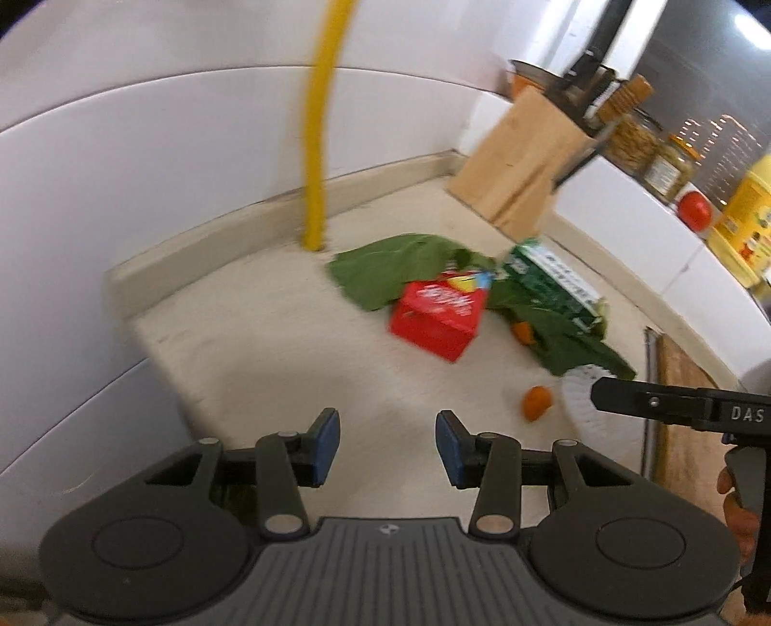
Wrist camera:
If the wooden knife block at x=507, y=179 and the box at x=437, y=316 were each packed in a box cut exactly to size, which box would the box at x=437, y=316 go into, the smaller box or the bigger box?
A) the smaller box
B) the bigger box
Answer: A
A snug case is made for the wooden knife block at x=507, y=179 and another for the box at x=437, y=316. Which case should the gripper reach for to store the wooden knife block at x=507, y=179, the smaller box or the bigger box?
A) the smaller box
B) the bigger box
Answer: B
